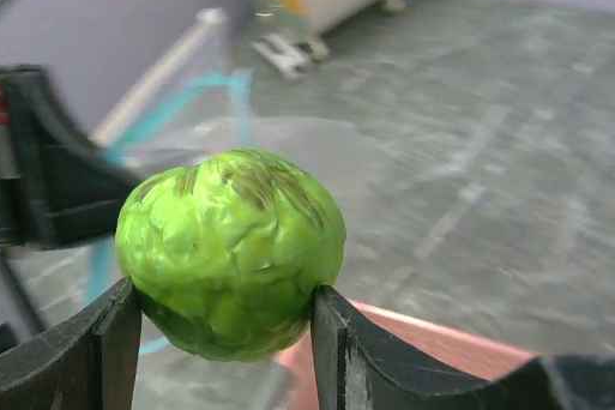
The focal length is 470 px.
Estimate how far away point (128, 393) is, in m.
0.120
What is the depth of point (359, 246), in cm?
47.9
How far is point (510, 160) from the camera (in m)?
0.467
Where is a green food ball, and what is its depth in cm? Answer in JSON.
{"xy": [229, 240], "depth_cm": 12.5}
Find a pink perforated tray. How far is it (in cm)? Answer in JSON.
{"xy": [484, 357], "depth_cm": 30.9}
